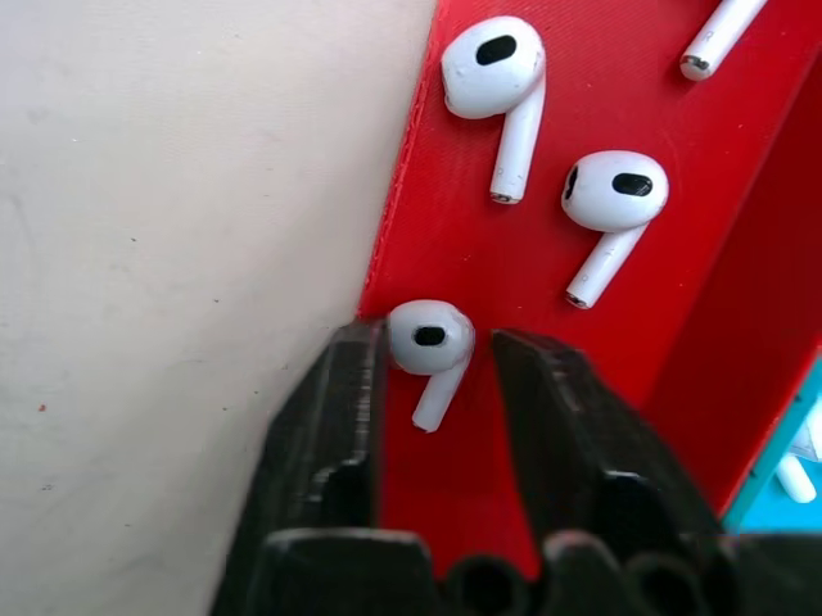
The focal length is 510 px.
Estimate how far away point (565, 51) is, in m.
0.10
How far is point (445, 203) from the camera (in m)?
0.10
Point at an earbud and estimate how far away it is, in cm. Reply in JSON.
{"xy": [495, 60], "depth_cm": 8.2}
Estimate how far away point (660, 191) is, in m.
0.09
